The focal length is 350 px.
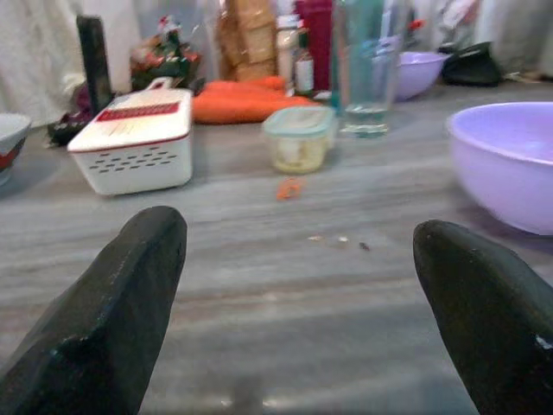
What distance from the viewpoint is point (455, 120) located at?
0.26m

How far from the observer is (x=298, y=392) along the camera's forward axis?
0.15 m

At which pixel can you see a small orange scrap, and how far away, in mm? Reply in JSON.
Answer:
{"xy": [290, 188], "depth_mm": 311}

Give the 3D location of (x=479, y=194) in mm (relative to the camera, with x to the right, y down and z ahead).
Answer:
(127, -8, 222)

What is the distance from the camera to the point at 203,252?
23.4 centimetres

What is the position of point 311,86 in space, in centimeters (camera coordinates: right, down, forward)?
(5.6, -21.1, 61.7)

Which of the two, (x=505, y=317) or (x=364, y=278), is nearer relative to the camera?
(x=505, y=317)

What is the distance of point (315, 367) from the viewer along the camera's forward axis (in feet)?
0.51

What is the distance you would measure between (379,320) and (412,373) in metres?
0.03

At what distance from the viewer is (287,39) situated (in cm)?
60.4

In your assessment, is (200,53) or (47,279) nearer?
(47,279)

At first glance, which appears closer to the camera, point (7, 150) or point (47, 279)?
point (47, 279)

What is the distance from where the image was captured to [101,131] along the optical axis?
30.8 centimetres

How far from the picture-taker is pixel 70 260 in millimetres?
235

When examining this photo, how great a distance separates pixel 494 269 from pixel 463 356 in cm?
2.3

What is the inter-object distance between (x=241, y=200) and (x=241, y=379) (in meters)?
0.17

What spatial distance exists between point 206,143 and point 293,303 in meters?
0.29

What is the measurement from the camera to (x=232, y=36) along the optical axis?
61.3 centimetres
